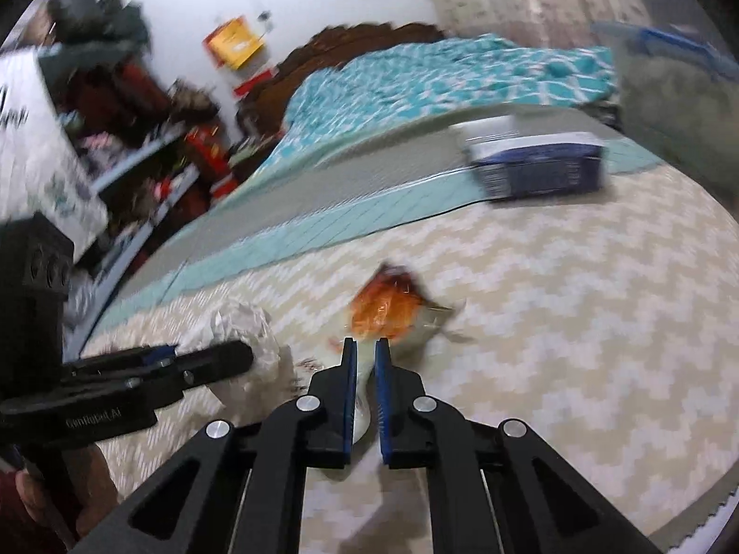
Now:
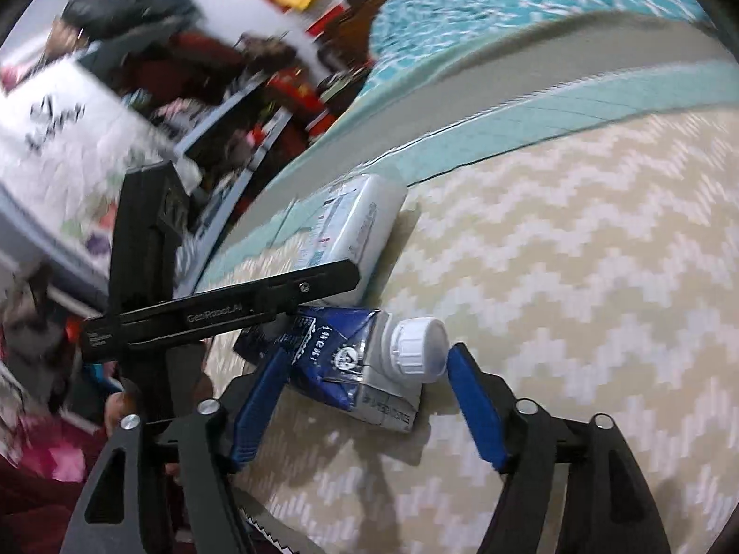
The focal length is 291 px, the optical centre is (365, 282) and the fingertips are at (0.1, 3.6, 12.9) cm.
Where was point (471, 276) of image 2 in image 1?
[295, 335]
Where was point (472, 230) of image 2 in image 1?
[302, 302]
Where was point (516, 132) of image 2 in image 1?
[359, 225]
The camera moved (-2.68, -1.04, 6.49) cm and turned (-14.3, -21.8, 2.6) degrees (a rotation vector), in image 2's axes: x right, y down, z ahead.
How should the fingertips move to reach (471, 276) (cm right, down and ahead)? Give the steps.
Match in image 1: (295, 335)
Lens distortion: too large to triangulate
Depth by eye ≈ 15.1 cm
Right of the camera ≈ 5.8 cm
Down from the camera ≈ -0.3 cm
From the fingertips = (right, down, depth) - fingertips = (5.8, -0.3, 15.1) - (0.1, 3.6, 12.9) = (5.7, -3.9, 2.2) cm
Between the fingers? no
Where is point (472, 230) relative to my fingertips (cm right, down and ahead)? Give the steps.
Match in image 1: (302, 302)
Lens distortion: too large to triangulate
Depth by eye ≈ 16.7 cm
Right of the camera ≈ 6.5 cm
Down from the camera ≈ -3.2 cm
From the fingertips = (right, down, depth) - fingertips = (6.5, -3.2, 16.7) - (0.1, 3.6, 12.9) = (6.4, -6.8, 3.8) cm
Between the fingers? no
